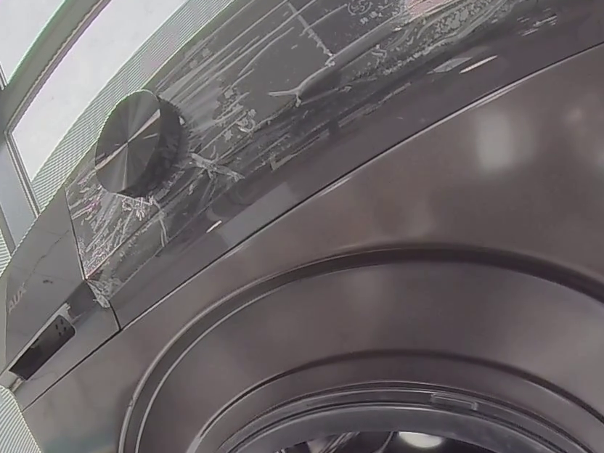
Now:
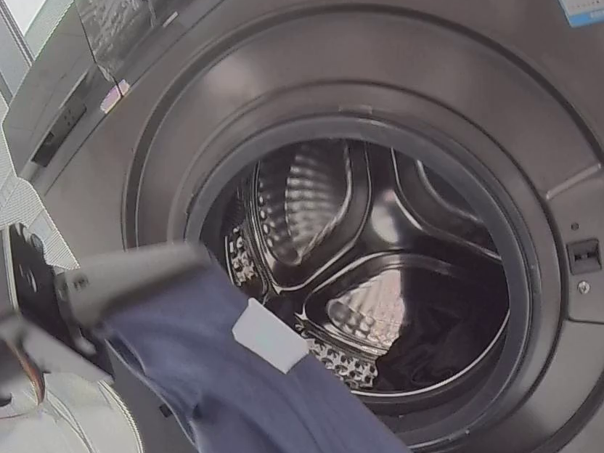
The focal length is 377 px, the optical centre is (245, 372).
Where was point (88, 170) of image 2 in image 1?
[77, 399]
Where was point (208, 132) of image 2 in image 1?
[232, 395]
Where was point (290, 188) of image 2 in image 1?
hidden
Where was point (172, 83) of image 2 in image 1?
[185, 327]
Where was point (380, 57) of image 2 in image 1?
[487, 330]
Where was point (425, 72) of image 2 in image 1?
[545, 352]
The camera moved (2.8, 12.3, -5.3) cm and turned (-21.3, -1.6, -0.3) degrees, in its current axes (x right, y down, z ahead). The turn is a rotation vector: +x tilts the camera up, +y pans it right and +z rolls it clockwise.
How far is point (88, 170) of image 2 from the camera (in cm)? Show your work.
In image 1: (77, 399)
Lens distortion: too large to triangulate
Depth by eye ≈ 34.1 cm
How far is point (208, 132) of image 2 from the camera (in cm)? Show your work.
In image 1: (232, 395)
Lens distortion: too large to triangulate
Depth by eye ≈ 26.9 cm
